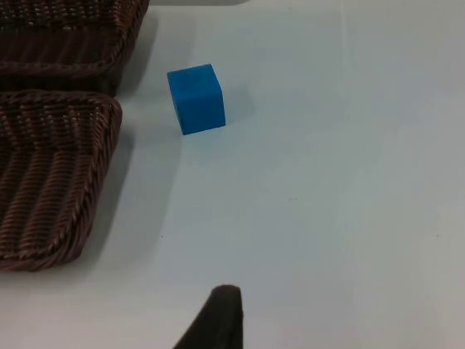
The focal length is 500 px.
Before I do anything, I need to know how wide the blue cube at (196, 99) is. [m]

I'd put it at 0.051 metres.

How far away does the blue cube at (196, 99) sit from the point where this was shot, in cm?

About 51.4 centimetres from the camera.

